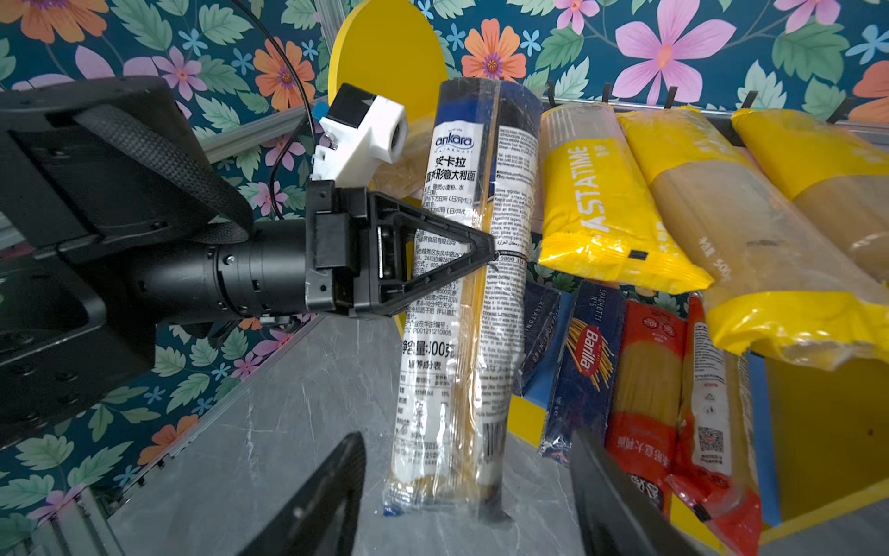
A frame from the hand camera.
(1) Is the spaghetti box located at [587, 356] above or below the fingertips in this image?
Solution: above
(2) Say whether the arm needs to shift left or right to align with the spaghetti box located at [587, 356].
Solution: right
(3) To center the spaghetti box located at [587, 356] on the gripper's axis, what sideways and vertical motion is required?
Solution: right 163 mm; down 192 mm
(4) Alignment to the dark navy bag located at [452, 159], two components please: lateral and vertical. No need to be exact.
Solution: left 6 mm; up 54 mm
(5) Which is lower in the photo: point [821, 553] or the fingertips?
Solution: point [821, 553]
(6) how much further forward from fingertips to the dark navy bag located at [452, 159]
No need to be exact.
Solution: ~161 mm
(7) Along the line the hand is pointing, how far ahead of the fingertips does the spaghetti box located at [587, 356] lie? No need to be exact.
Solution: ~253 mm
